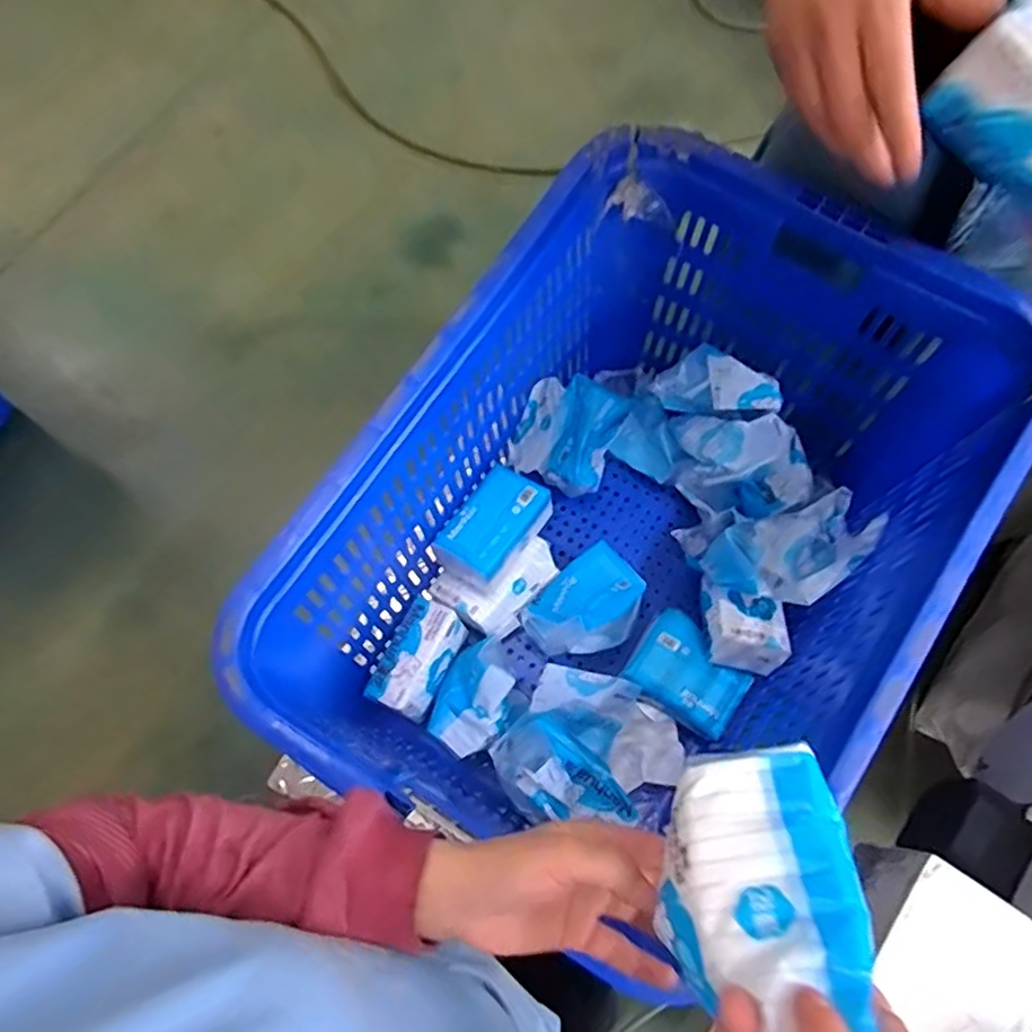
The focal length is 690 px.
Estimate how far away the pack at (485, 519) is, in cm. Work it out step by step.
Edge pixels: (531, 480), (451, 575)
True size ≈ 14.5 cm
Apparent size = √((531 - 451)² + (575 - 480)²) = 124 px
Distance = focal length × true size / apparent size = 690 × 14.5 / 124 = 80.7 cm
